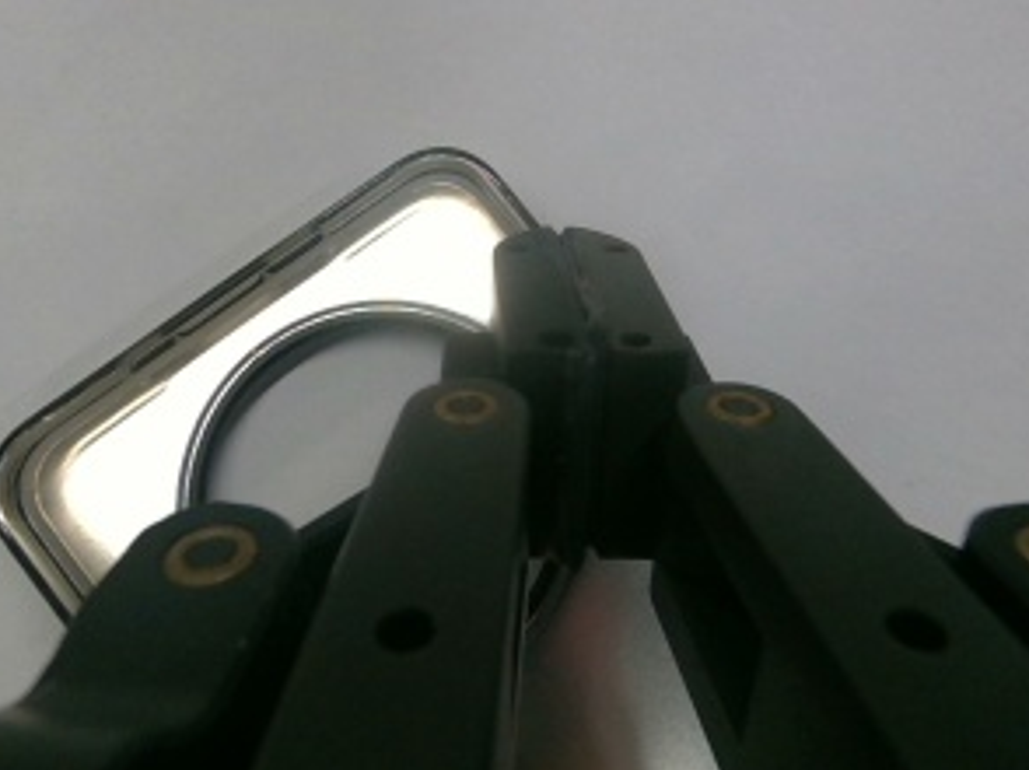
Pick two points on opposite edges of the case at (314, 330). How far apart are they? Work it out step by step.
Real span ~ 8.8 cm
Edge pixels: (7, 545), (512, 192)
Span in pixels = sqrt((512 - 7)**2 + (545 - 192)**2) = 616 px
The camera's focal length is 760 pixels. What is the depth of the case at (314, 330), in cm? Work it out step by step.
Distance from the camera = focal length * real span / span in pixels = 760 * 8.8 / 616 = 10.9 cm
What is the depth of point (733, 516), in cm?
6.7
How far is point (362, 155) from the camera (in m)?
0.118
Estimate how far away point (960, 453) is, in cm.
11.7
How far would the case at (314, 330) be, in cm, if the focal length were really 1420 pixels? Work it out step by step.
Distance from the camera = focal length * real span / span in pixels = 1420 * 8.8 / 616 = 20.3 cm
